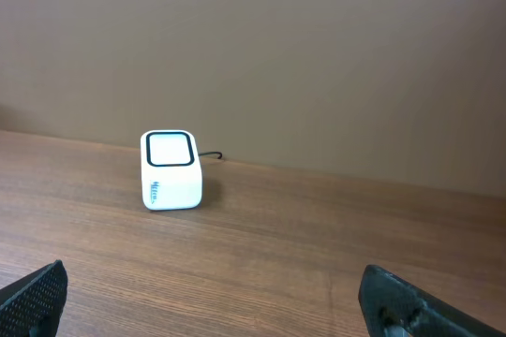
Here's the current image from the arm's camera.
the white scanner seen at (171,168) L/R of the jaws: left
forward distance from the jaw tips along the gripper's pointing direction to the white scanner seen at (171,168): 33.6cm
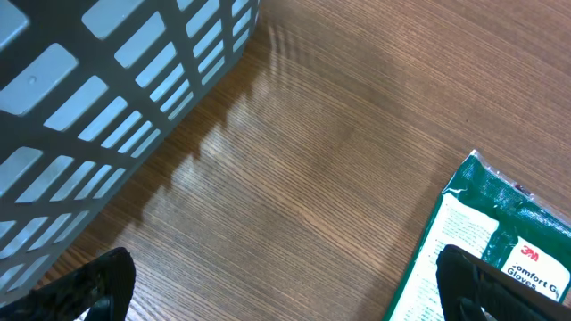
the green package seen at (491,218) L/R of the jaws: right
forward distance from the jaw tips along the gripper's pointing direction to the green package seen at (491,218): 13.8cm
